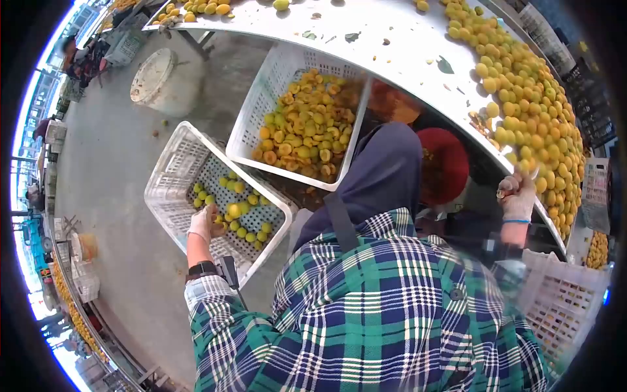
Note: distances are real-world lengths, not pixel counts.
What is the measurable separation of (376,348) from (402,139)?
0.318 m

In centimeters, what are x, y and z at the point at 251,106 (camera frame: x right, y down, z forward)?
(-21.3, -27.9, 58.2)

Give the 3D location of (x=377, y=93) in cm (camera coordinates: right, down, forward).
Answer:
(19.8, -33.0, 58.6)

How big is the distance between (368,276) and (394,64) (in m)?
0.490

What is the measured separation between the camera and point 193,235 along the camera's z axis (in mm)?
381

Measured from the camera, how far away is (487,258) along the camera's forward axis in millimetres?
263

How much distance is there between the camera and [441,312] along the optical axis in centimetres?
14.1

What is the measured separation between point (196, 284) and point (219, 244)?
0.527 metres

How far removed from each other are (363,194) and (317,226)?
4.14 inches

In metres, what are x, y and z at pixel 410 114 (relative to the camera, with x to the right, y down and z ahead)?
(0.385, -0.322, 0.722)

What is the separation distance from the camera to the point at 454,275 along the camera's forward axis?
0.552 feet

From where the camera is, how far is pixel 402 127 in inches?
13.45

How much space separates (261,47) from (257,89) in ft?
1.696

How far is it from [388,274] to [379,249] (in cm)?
4.1

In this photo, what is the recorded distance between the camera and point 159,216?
1.885 ft

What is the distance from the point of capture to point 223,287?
0.311m

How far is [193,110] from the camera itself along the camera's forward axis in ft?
2.884

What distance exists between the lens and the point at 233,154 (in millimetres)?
564
